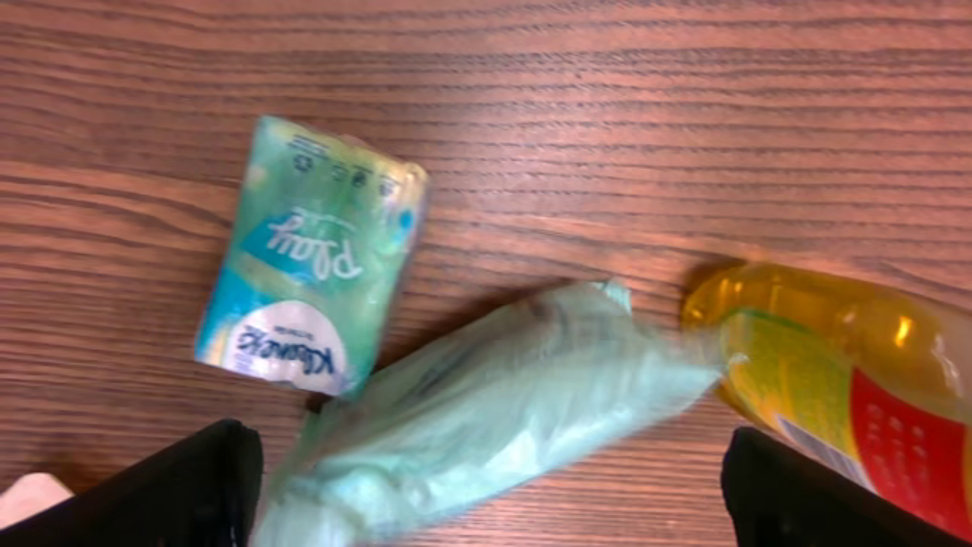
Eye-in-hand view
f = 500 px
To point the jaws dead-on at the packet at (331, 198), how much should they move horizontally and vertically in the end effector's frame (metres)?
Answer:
left 0.044, then up 0.030
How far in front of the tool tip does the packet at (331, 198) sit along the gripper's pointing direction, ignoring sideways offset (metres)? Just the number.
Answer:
0.065
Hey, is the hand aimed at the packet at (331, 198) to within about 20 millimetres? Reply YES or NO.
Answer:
NO
